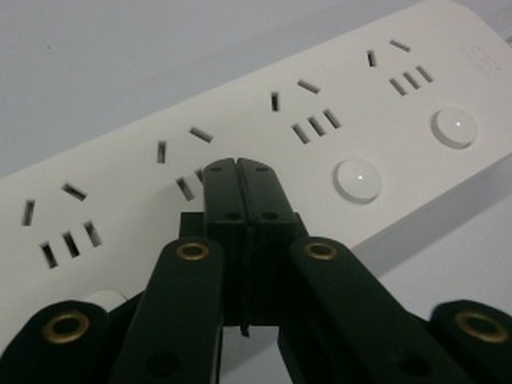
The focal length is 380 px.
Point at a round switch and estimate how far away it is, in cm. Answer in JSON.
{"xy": [356, 177], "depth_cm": 11.7}
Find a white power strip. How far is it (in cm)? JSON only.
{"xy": [377, 118], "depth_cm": 12.8}
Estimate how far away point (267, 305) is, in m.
0.09
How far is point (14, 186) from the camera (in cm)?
11.1
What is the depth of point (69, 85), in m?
0.16
